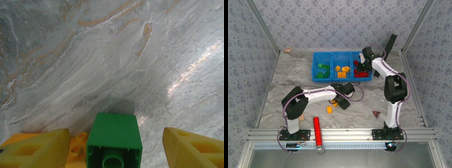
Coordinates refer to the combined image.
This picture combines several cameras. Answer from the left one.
For the next grasp on the orange lego at (x=77, y=147), shift left or shift right?
left
Before approaching the green lego at (x=113, y=134), how far must I move horizontally and vertically to be lined up?
left 0.1 centimeters and up 0.5 centimeters
Can you tell how far the orange lego at (x=77, y=147) is from the camera?
10.4 centimeters
